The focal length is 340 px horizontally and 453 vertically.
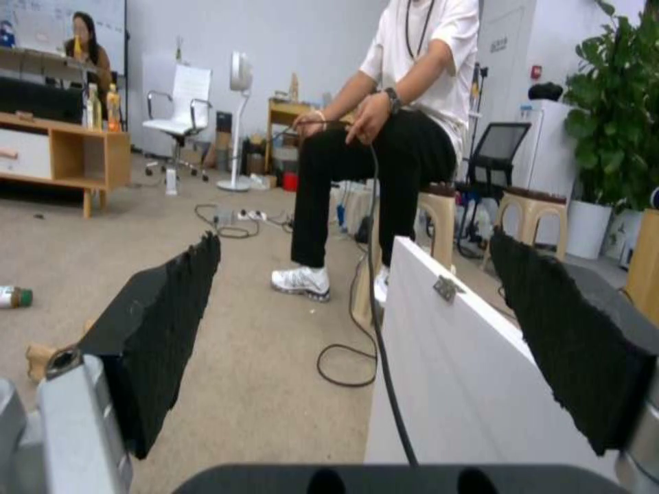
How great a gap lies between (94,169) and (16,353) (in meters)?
1.482

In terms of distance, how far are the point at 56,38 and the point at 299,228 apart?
291.7 centimetres

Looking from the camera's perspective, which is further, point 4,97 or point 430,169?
point 4,97

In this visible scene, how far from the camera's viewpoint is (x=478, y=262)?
2.459 m

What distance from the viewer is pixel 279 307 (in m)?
1.352

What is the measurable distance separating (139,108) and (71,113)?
2.705 meters

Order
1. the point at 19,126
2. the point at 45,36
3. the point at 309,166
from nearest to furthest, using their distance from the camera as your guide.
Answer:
the point at 309,166 < the point at 19,126 < the point at 45,36

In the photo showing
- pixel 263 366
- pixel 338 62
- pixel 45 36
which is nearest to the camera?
pixel 263 366

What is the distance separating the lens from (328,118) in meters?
1.422

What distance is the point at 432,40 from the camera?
110.5 centimetres

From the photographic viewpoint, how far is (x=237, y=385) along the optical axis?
914mm

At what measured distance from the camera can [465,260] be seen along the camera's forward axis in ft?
8.023

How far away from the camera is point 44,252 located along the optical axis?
1448 millimetres

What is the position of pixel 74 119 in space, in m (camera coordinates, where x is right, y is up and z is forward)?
(-1.585, 0.586, 2.039)

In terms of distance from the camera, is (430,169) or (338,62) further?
(338,62)

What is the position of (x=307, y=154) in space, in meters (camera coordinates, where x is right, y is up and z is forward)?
(-0.092, 0.281, 1.358)

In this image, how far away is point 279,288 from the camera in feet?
4.842

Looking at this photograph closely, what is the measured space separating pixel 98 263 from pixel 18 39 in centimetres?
240.0

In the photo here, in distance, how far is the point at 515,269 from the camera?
0.354 feet

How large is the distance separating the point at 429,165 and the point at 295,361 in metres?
0.685

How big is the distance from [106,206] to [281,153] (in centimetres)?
220.9

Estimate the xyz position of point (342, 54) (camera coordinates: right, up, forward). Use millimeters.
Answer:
(182, 2082, 4818)
